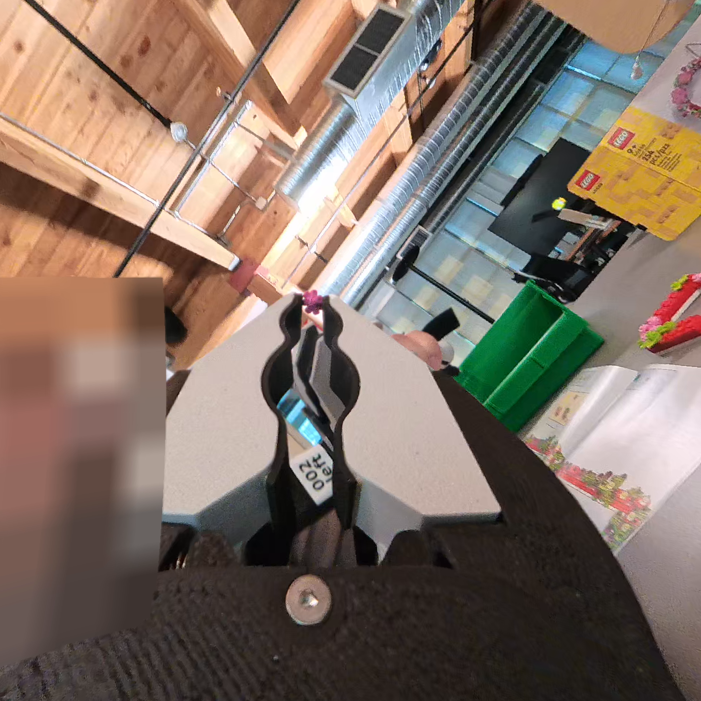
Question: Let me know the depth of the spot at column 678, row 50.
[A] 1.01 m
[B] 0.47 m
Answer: B

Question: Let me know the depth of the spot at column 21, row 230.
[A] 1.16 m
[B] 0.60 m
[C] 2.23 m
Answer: C

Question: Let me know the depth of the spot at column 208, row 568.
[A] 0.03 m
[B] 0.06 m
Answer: B

